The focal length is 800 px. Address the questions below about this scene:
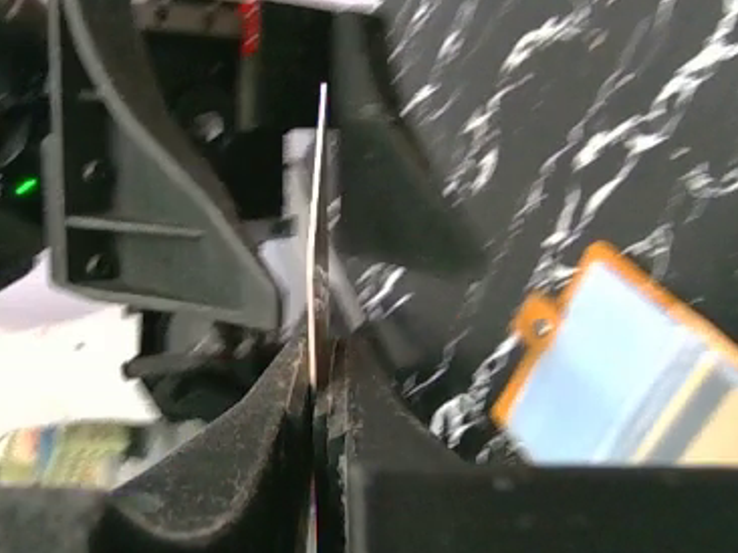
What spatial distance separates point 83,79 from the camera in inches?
9.33

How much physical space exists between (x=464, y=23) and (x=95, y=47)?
1.198 feet

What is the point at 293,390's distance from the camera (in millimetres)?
115

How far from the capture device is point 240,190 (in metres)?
0.302

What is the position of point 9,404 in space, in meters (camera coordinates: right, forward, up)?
(-0.213, 0.467, -0.076)

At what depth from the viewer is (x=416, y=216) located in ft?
0.980

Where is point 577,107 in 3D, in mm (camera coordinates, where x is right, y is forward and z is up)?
(111, 419, 89)

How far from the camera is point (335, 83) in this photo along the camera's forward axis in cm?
31.5

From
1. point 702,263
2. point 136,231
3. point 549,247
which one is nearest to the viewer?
point 136,231

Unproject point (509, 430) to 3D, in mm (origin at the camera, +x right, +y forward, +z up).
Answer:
(69, 394, -76)

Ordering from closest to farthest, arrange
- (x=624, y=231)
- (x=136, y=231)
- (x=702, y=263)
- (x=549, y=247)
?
(x=136, y=231)
(x=702, y=263)
(x=624, y=231)
(x=549, y=247)

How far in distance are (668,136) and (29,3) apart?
275 millimetres

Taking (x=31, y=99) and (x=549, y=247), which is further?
(x=549, y=247)

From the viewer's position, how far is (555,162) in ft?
1.395

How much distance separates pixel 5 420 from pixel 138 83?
0.317 metres

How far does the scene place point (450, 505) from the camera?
0.035 metres

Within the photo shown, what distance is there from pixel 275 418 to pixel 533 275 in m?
0.333

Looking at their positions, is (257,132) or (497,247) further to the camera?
(497,247)

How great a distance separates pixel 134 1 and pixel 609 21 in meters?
0.269

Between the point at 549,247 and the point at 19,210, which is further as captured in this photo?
the point at 549,247

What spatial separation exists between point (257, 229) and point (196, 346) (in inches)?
7.09

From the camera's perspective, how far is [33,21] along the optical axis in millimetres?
294

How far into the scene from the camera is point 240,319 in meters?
0.218
